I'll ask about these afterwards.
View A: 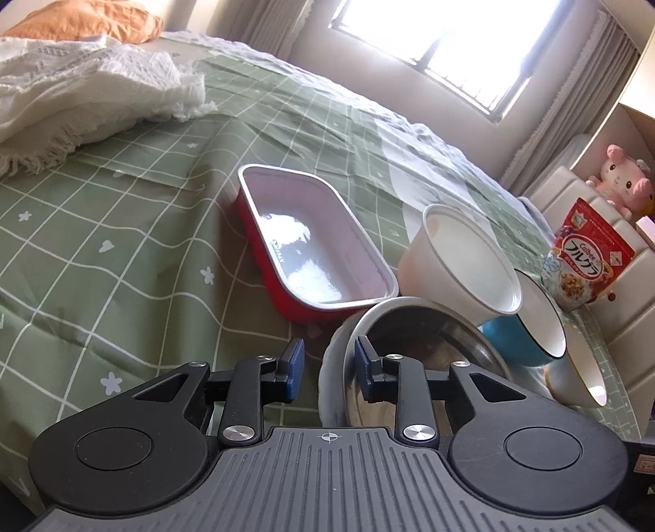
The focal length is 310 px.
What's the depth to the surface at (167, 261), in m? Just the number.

0.210

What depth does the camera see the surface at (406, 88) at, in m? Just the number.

1.833

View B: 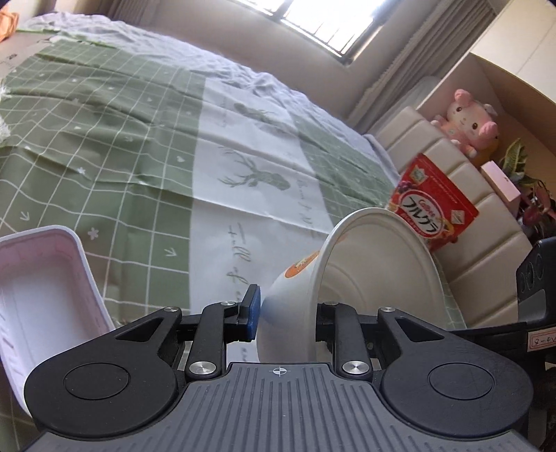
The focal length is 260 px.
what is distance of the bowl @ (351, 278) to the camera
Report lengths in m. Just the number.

0.195

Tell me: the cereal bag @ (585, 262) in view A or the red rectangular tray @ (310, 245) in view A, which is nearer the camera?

red rectangular tray

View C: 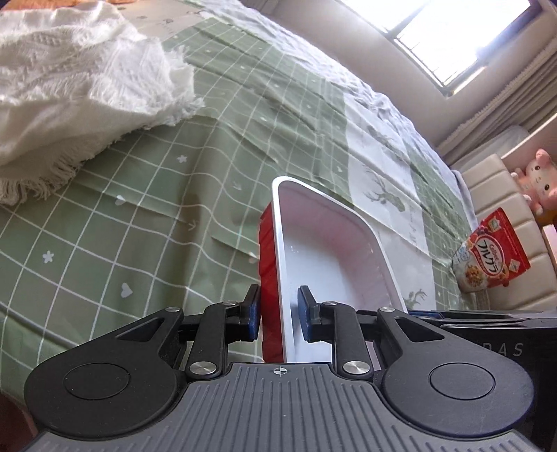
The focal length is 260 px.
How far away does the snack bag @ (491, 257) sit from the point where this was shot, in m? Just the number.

0.607

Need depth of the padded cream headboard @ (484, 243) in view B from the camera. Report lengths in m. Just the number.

0.689

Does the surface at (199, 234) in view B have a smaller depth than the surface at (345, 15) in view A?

Yes.

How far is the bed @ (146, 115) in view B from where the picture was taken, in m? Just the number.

0.432

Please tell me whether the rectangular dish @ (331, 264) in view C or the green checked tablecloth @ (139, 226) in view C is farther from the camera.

green checked tablecloth

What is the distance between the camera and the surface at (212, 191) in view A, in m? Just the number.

0.254

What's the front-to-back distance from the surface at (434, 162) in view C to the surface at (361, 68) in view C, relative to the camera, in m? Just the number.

0.595

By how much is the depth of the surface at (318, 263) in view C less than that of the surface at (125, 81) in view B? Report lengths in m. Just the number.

0.270

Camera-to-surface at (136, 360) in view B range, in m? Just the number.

0.058

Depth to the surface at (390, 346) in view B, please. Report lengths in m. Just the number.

0.075

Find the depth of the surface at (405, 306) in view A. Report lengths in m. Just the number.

0.205

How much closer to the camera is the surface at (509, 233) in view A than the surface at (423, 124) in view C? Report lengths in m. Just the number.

1.119

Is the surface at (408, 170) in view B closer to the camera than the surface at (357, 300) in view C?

No.

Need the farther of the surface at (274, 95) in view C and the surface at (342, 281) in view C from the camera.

surface at (274, 95) in view C

